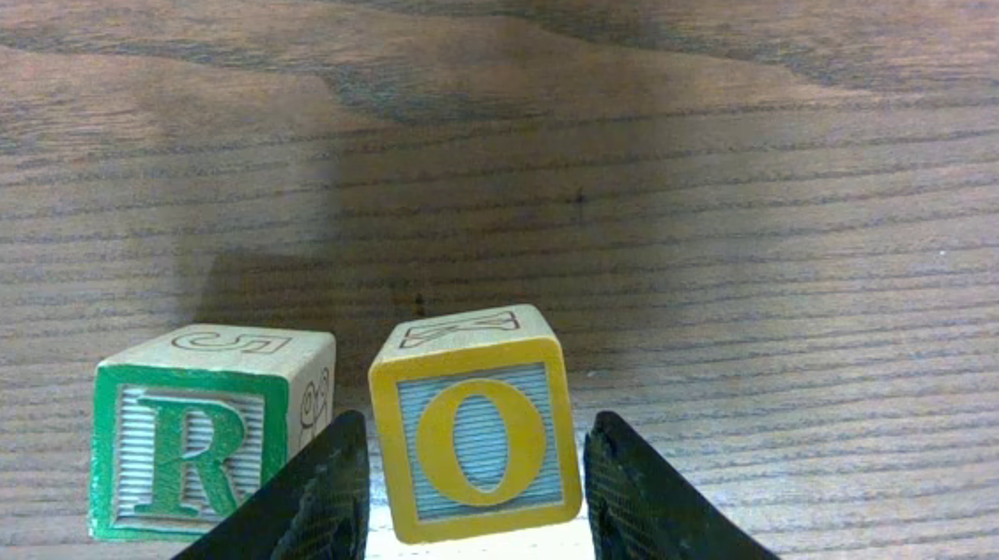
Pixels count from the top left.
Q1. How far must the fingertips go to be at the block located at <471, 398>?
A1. 0.6 in.

